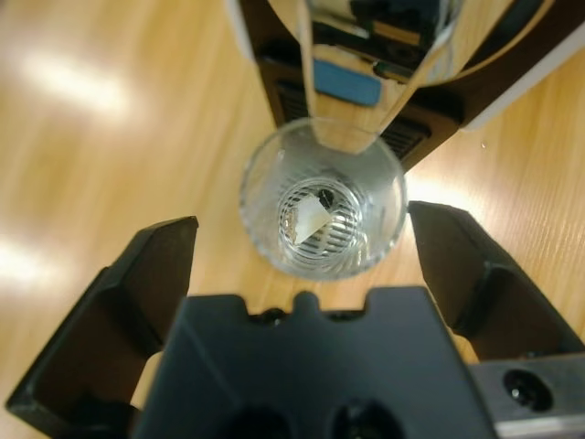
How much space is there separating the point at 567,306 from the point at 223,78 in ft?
1.130

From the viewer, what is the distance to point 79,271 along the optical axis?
0.734 feet

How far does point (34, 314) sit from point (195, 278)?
0.140 meters

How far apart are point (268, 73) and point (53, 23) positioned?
0.294 m

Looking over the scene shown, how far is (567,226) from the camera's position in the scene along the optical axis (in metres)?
0.221

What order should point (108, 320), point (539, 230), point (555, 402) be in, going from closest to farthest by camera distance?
1. point (555, 402)
2. point (108, 320)
3. point (539, 230)

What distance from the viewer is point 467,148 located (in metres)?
0.228

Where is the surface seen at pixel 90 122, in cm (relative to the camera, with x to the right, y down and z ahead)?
(-18.1, -10.0, 23.4)

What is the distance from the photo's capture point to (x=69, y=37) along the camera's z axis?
24.0cm

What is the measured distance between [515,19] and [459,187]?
18.1 cm

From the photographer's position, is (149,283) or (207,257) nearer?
(149,283)

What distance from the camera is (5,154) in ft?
0.763

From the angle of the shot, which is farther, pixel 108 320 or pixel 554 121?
pixel 554 121

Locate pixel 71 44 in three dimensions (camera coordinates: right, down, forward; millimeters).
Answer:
(-208, -176, 239)

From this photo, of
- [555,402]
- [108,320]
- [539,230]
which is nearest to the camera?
[555,402]

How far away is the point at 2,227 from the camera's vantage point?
22.8 centimetres

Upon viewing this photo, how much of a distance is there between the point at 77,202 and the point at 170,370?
24.9 centimetres

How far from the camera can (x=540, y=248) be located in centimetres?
22.0

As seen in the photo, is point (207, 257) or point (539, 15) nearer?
point (539, 15)

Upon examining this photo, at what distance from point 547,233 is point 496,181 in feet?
0.194

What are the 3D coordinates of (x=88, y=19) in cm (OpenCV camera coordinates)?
(-19.5, -20.1, 24.1)

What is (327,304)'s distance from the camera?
22.0 centimetres

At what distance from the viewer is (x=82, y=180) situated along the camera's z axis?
230 millimetres
